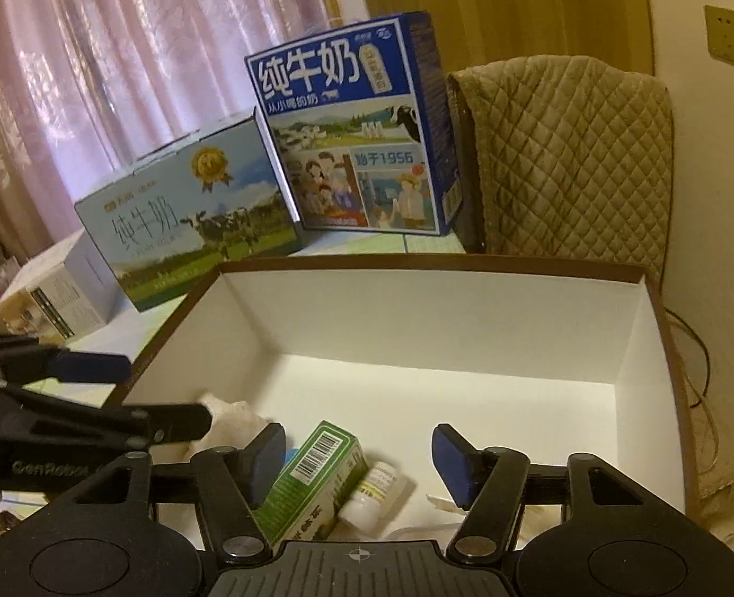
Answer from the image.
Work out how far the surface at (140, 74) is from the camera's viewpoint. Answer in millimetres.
1081 mm.
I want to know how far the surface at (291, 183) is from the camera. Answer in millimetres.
Approximately 548 mm.
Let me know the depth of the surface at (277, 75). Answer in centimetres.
About 43.8 cm.
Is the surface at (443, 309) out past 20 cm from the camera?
yes
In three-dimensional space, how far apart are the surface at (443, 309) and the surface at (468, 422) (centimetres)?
9.0 cm
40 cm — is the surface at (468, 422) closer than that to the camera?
yes
